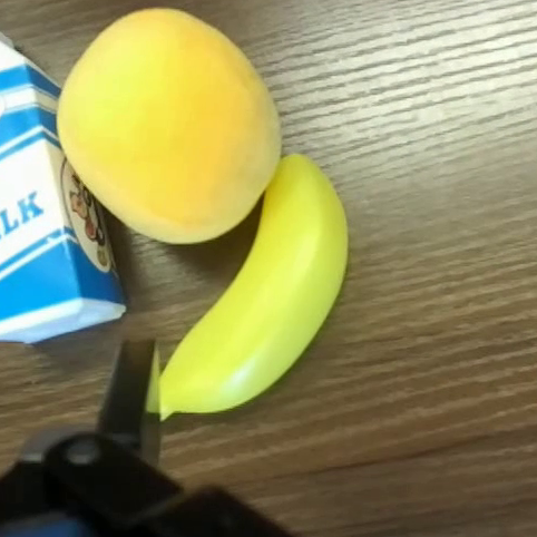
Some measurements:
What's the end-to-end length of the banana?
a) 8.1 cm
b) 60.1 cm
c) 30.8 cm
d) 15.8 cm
a)
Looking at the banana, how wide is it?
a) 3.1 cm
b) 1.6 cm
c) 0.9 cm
a)
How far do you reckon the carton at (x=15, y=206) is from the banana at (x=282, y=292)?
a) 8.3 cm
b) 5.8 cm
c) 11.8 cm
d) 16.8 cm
a)
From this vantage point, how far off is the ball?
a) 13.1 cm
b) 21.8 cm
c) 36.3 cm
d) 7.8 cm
b)
